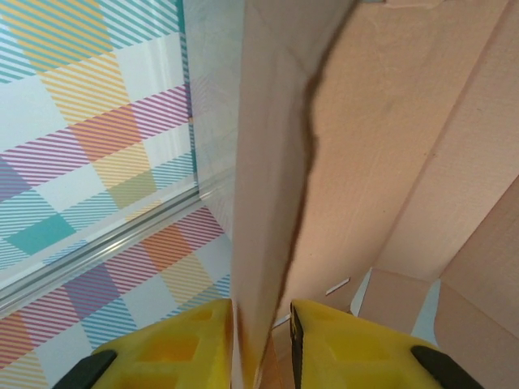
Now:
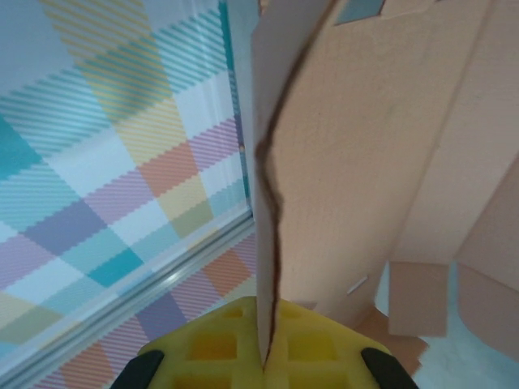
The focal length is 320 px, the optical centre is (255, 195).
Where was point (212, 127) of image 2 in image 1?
[158, 93]
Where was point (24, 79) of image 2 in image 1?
out of view
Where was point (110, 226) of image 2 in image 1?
[35, 188]
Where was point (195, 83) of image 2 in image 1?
[140, 41]
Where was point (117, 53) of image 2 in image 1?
out of view
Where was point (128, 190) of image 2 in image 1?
[58, 150]
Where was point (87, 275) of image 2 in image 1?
[6, 239]
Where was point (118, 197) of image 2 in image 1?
[46, 157]
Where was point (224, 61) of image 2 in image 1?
[175, 22]
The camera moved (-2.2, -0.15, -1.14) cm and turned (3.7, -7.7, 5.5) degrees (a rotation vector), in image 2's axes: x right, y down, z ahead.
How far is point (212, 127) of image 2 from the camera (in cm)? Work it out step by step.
Same point in image 1: (158, 93)
Lens distortion: small
With the camera's turn undone = (158, 93) rotated by (-3.7, 7.7, -5.5) degrees = (197, 125)
Shift in x = 197 - 212 = -15 px
Pixels from centre = 197 - 255 = -58 px
Depth = (focal length * move right - pixels from centre * move ahead) / shift = (320 * (-2.2) - (-58) * (-1.14)) / (-15) = (-704 - 66.12) / (-15) = -770.12 / (-15) = 51.3 cm
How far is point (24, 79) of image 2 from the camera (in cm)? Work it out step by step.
Same point in image 1: out of view, so can't triangulate
Depth by eye ~ 30.6 cm
